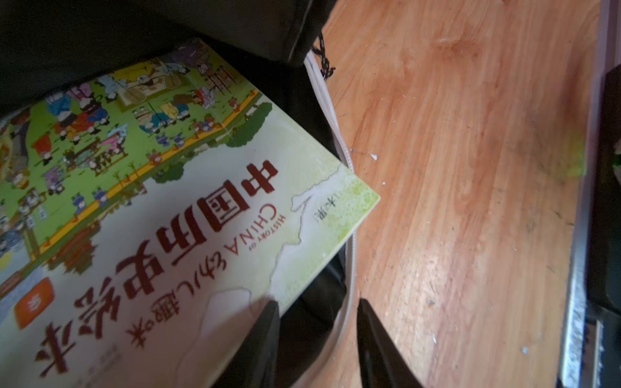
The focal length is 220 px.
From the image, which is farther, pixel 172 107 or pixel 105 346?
pixel 172 107

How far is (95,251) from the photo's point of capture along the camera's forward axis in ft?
0.356

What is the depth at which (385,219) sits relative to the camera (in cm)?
15.9

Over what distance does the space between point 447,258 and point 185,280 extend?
0.160m

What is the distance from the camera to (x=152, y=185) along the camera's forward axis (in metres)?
0.120

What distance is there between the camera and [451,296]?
14.4cm

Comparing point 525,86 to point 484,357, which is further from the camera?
point 525,86

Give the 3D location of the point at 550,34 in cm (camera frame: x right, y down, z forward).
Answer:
(22.4, -13.6, 20.7)

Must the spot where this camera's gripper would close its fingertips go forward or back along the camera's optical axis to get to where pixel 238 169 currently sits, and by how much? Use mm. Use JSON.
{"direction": "forward", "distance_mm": 26}

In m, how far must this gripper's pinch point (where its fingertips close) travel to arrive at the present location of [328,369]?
0.067

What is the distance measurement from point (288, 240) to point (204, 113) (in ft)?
0.312

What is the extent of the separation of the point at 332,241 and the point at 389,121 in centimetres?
12.3

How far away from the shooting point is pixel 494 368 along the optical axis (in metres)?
0.132

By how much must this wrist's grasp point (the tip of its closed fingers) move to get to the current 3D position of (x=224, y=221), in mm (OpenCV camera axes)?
(-45, -35, 15)

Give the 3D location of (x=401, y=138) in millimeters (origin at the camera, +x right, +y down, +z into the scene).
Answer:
(70, -37, 178)

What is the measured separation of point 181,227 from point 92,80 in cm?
12.9

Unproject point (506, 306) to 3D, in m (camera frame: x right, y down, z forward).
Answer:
(0.124, 0.073, 0.142)

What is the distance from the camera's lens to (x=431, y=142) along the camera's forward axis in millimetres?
177

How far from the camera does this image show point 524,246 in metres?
0.152

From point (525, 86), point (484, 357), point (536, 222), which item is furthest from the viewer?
point (525, 86)

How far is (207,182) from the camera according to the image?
0.118m

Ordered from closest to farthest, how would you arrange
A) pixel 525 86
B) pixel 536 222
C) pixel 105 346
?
pixel 105 346 < pixel 536 222 < pixel 525 86

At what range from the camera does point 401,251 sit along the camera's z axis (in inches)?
6.01

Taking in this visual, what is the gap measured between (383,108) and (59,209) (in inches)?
8.74

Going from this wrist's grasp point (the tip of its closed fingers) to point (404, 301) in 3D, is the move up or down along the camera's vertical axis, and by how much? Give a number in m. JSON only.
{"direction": "down", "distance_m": 0.020}

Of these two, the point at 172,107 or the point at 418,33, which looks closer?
the point at 172,107

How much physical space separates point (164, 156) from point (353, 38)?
0.191m
